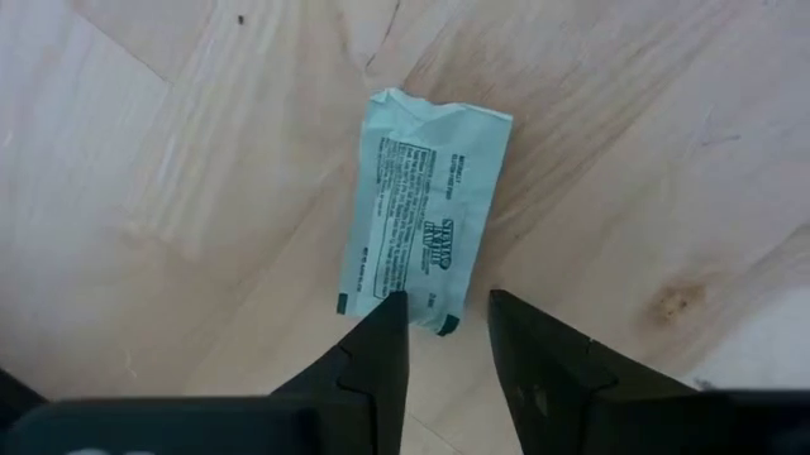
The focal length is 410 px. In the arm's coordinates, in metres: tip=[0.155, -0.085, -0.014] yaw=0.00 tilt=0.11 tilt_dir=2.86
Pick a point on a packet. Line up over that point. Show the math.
Packet: pixel (432, 145)
Where the gripper would land: (446, 302)
Gap right in the image ≈ -0.004 m
Gap up in the image ≈ 0.042 m
Image right, in the arm's axes = (cos(yaw), sin(yaw)) = (cos(0.00), sin(0.00)) = (1.000, 0.000)
Image up, in the arm's axes = (-sin(yaw), cos(yaw)) = (0.000, 1.000)
Move = gap right × image right + gap up × image up = -0.004 × (1.000, 0.000) + 0.042 × (0.000, 1.000) = (-0.004, 0.042) m
Target = tip + move = (0.155, -0.085) + (-0.004, 0.042) = (0.151, -0.043) m
Distance to move = √((-0.004)² + 0.042²) = 0.042 m
Lined up before the move (within 0.02 m)? 0.042 ≥ 0.02, so no
